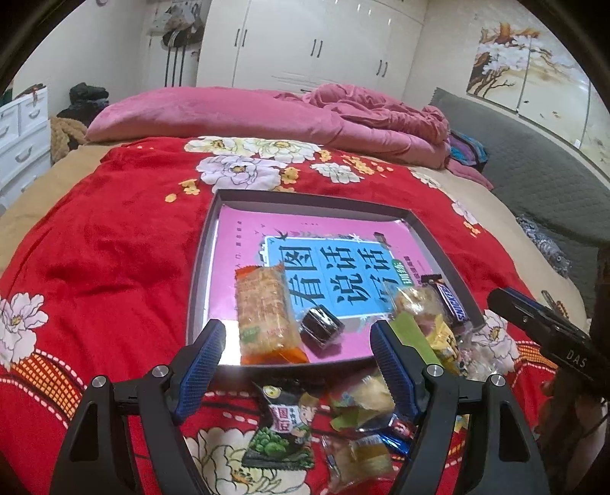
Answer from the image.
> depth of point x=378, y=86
Roughly 2093 mm.
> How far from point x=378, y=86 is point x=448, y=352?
Roughly 2993 mm.
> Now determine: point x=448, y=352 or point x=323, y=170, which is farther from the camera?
Point x=323, y=170.
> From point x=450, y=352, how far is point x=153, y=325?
Roughly 246 mm.
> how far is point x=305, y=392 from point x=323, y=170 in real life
Roughly 369 mm.
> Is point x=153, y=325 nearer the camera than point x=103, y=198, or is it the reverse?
Point x=153, y=325.
